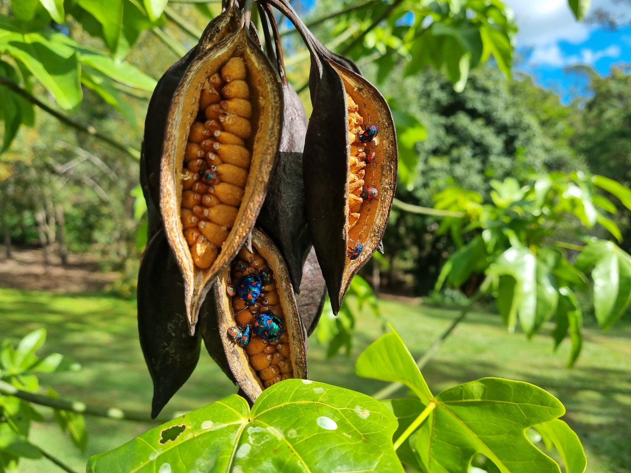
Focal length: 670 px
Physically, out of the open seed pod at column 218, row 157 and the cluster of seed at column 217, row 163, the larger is the open seed pod.
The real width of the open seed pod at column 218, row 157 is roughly 3.9 centimetres.
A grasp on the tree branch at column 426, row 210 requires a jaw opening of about 0.7 centimetres.
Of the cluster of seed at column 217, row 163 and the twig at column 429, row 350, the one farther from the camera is the twig.
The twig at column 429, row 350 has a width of 0.5 centimetres.
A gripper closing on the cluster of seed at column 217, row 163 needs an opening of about 2.4 centimetres.
